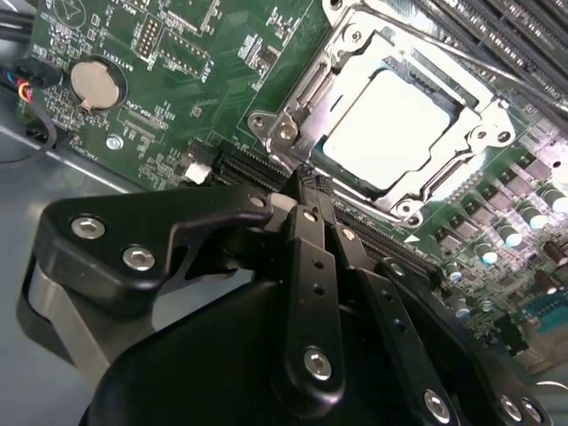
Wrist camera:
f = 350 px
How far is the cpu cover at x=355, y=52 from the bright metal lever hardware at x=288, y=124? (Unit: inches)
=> Roughly 1.5 inches in a straight line.
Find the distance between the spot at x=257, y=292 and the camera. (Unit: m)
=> Estimated at 0.083 metres.
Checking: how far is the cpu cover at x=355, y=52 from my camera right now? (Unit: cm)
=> 13.3 centimetres, roughly.
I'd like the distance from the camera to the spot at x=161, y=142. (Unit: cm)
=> Looks like 16.5 centimetres.
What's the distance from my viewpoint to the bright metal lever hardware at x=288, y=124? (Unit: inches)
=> 5.9 inches.
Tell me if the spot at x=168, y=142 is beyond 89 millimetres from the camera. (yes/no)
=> Yes
